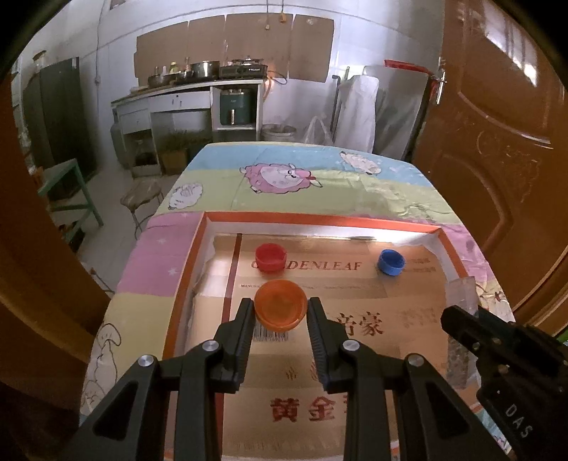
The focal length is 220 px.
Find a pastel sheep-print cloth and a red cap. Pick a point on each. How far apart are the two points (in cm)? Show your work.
Pastel sheep-print cloth: pixel (320, 177), depth ≈ 35.3 cm
Red cap: pixel (271, 256), depth ≈ 21.1 cm
Offset across the image ≈ 14.9 cm
Depth offset = 35.3 − 21.1 = 14.2 cm
Distance = √(offset across the image² + depth offset²) = √(14.9² + 14.2²) = 20.6 cm
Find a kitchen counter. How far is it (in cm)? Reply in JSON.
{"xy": [198, 92], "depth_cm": 110.3}
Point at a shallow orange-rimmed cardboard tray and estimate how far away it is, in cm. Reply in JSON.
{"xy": [191, 262], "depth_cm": 18.4}
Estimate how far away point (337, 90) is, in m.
1.490
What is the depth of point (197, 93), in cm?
110.6
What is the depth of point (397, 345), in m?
0.159
